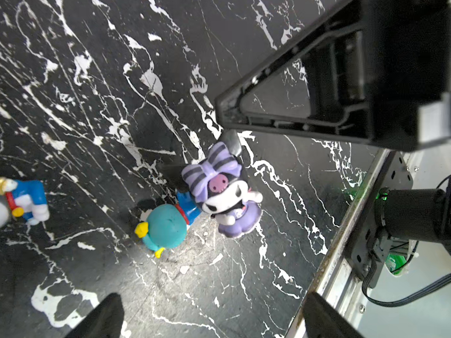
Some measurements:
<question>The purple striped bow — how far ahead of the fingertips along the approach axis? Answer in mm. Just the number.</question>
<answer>55</answer>
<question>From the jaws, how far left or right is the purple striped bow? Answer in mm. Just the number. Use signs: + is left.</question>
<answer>-3</answer>
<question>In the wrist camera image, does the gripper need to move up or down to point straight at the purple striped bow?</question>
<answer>up</answer>
